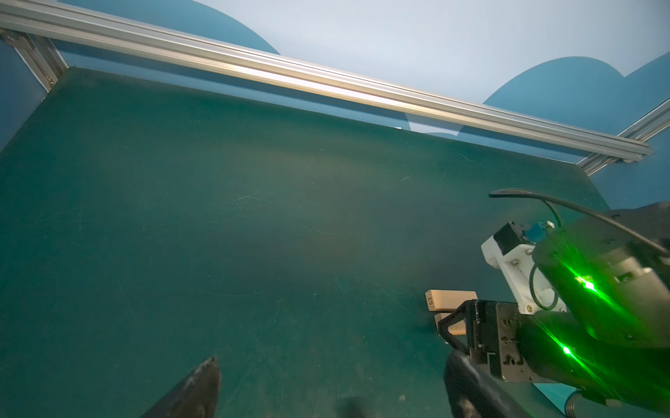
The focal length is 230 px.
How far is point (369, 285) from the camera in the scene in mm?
324

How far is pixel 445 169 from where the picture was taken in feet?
1.580

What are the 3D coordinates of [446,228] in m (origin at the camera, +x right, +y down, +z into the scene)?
(0.201, 0.003, 0.408)

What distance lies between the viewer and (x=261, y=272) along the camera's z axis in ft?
0.968

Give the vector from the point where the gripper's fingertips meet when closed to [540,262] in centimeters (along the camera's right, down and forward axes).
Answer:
(14.8, -2.8, 7.0)

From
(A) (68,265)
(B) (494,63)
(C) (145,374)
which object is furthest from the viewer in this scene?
(B) (494,63)

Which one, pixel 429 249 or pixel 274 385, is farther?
pixel 429 249

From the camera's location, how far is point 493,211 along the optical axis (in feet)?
1.508

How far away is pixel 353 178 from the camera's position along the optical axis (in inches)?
16.02

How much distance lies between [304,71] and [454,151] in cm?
35.6

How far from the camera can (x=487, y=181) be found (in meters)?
0.499

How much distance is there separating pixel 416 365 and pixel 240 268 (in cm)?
24.4

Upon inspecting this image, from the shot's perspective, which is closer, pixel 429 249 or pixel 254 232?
pixel 254 232

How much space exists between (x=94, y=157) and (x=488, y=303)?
0.498m

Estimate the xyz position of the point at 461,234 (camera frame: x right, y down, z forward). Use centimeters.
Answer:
(22.9, 1.3, 41.0)

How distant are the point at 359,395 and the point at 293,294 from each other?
12.8cm

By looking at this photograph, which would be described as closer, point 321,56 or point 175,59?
point 175,59

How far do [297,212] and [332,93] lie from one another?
0.200 m

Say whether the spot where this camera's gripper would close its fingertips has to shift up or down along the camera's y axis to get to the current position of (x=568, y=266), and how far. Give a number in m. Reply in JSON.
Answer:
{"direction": "up", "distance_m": 0.027}

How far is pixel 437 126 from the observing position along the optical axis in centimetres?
51.1

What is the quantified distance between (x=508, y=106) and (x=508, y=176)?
137 millimetres

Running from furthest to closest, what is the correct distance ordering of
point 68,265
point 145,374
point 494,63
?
point 494,63 → point 68,265 → point 145,374

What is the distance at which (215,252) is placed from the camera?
0.958 feet

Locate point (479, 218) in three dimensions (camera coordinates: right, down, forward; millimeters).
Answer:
(280, -15, 441)

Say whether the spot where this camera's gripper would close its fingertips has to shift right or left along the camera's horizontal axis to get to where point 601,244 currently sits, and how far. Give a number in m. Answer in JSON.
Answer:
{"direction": "right", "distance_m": 0.170}

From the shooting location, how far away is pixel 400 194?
1.366 feet

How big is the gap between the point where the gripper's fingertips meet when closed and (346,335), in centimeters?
20.6
